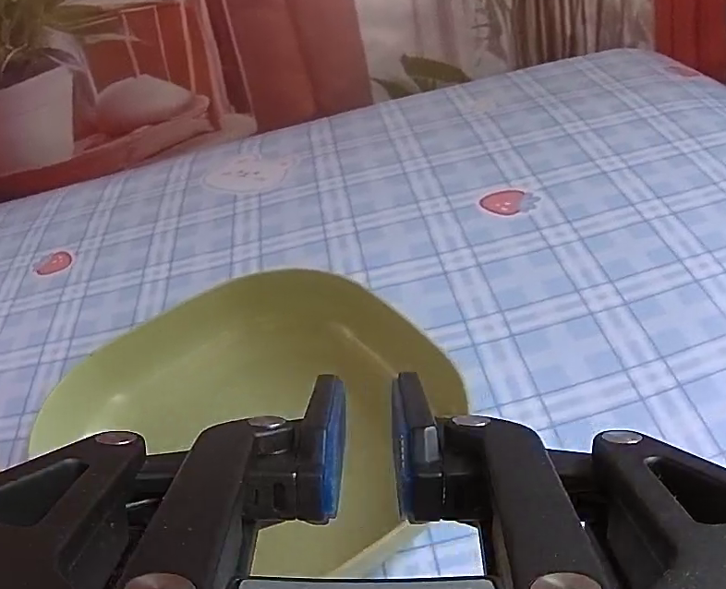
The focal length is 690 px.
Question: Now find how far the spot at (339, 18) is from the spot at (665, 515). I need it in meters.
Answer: 0.576

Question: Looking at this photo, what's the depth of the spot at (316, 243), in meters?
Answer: 0.364

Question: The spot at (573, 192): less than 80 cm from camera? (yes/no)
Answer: Yes.

